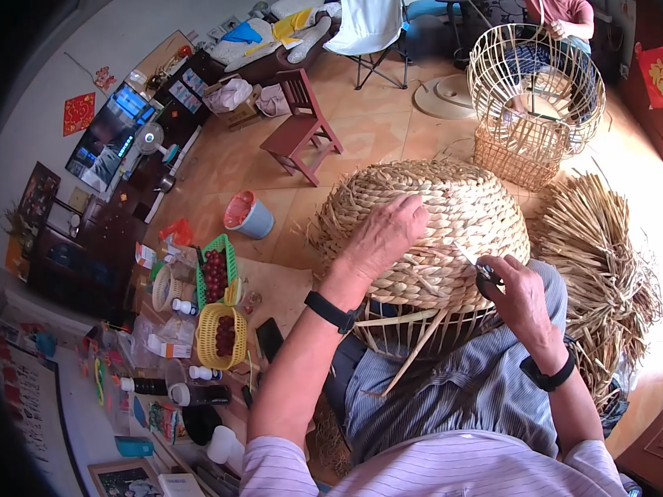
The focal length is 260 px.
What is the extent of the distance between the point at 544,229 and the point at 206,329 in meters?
1.27

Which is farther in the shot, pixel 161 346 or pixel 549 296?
pixel 161 346

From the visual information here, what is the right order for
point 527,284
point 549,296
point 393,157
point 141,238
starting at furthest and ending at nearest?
point 141,238 > point 393,157 > point 549,296 > point 527,284

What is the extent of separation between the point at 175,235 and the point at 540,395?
152.5cm

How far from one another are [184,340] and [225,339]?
0.784 feet

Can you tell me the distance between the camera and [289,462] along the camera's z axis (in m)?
0.21

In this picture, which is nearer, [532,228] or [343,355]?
[343,355]

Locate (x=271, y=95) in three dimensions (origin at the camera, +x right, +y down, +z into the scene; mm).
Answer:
(-519, -1237, 1762)

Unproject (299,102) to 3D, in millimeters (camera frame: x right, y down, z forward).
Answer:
(-191, -773, 1191)

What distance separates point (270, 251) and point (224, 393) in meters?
0.84

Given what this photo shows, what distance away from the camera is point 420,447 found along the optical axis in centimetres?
26.7

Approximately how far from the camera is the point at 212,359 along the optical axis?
2.224 feet

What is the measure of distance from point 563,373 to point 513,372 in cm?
13.8

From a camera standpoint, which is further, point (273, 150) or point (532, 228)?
point (273, 150)

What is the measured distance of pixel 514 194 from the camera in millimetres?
872

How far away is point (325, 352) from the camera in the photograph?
317 mm

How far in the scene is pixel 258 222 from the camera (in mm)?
1307

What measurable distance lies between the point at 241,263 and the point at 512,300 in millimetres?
775

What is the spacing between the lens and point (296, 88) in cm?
110.1

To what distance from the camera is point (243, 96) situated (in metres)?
1.83

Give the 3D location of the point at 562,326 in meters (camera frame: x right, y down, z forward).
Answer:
(0.442, 0.152, 0.322)

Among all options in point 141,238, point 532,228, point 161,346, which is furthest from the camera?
point 141,238

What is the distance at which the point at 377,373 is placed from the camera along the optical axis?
51.2 cm
